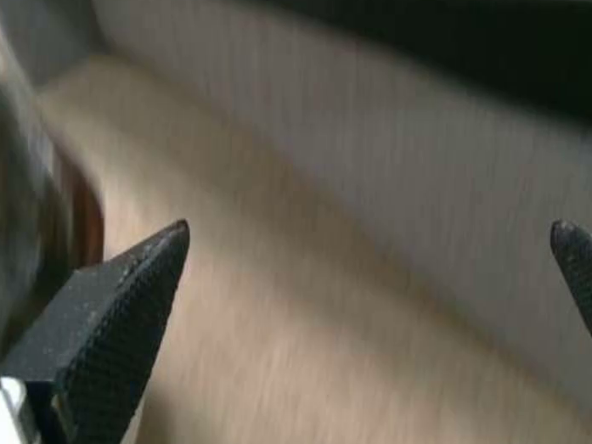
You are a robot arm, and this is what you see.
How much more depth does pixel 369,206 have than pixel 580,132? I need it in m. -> 0.209 m
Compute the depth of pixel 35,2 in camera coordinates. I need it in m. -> 0.701 m
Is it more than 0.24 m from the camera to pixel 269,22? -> yep
